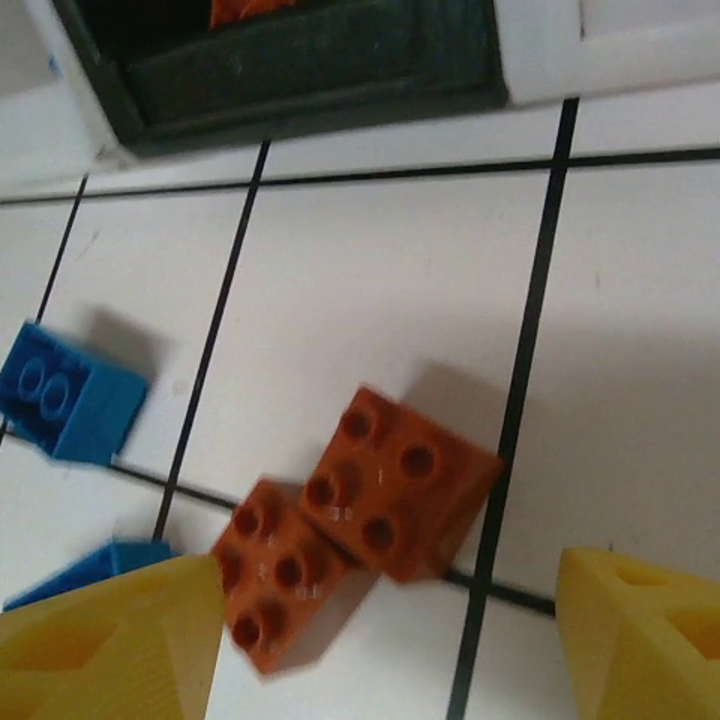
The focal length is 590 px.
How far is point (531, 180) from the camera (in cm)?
14.6
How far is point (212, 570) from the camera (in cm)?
9.0
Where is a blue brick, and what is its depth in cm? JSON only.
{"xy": [75, 404], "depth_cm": 18.2}
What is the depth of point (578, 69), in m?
0.11
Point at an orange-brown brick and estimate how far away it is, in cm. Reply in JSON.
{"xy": [398, 488], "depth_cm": 12.0}
